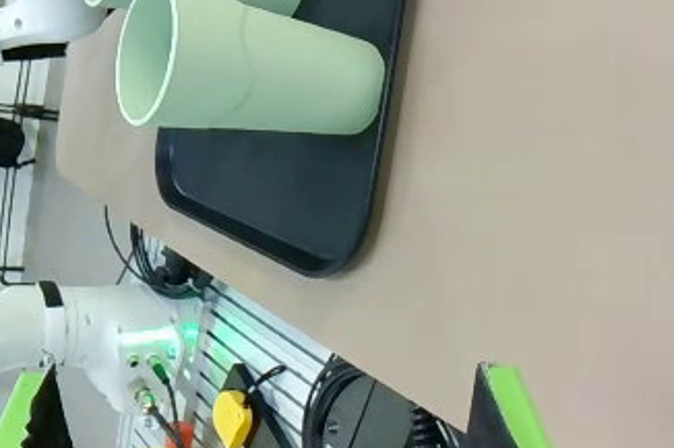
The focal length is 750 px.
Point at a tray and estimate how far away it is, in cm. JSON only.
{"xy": [290, 195], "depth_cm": 56.9}
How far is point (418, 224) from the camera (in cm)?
45.0
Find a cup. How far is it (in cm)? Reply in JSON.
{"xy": [207, 60], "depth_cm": 40.5}
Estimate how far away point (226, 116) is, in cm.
43.8
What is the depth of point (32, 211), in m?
4.374
